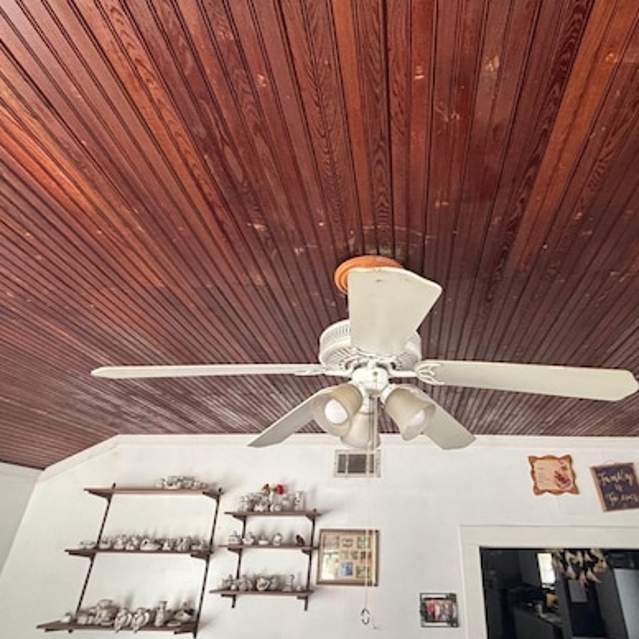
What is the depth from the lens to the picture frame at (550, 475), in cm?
318.9
